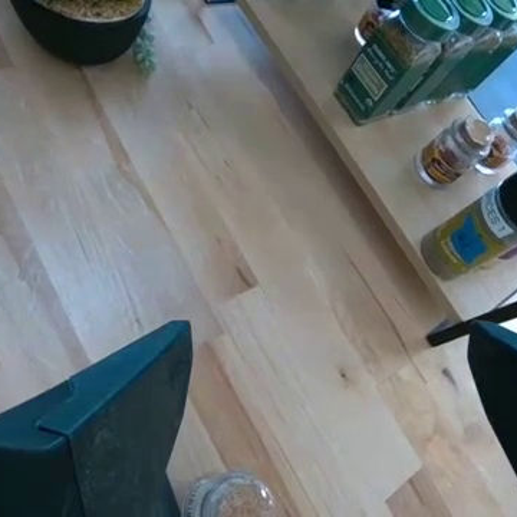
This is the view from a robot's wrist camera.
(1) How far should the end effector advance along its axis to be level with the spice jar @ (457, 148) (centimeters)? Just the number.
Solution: 29.5
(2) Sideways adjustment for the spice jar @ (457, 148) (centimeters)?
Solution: right 12.9
